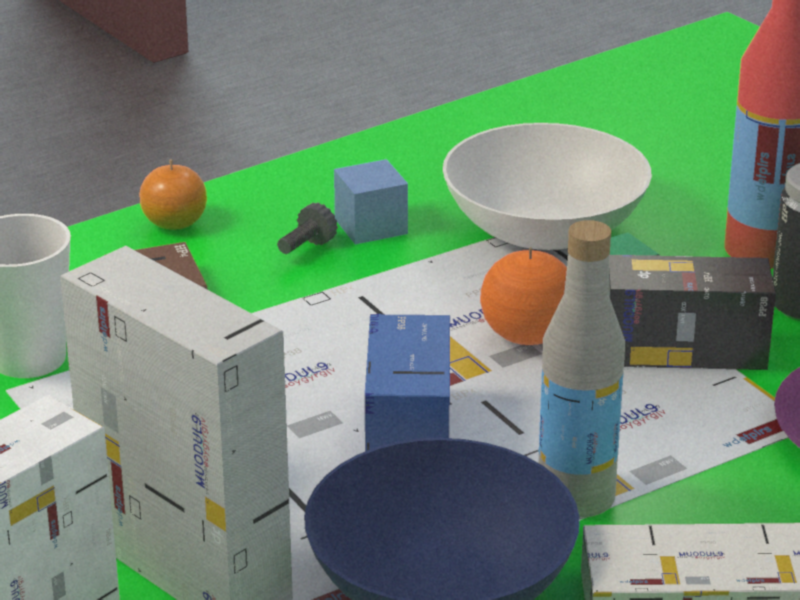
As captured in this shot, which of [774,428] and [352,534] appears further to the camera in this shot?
[774,428]

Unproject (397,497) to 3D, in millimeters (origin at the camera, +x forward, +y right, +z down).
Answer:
(1562, -2, 147)

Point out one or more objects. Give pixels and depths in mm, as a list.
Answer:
- bolt [310, 228]: 1921 mm
- bowl [441, 523]: 1561 mm

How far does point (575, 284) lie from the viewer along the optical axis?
1500 millimetres

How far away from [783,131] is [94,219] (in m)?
0.65

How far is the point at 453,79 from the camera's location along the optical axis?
12.654 ft

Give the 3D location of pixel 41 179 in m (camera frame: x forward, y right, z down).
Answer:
(3.522, -0.600, -0.202)

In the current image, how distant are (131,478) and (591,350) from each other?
0.34m

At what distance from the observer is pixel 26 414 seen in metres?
1.41

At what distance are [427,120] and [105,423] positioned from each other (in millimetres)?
775

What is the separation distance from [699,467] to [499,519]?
0.19m

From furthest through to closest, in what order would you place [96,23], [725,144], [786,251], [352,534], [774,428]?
[96,23], [725,144], [786,251], [774,428], [352,534]

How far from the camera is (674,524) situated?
151.0 cm

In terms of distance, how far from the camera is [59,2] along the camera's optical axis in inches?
163.97

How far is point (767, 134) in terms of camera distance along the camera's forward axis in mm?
1839

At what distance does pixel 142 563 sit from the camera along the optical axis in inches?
59.75

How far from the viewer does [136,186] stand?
3500 mm

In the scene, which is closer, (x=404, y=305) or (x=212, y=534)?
(x=212, y=534)
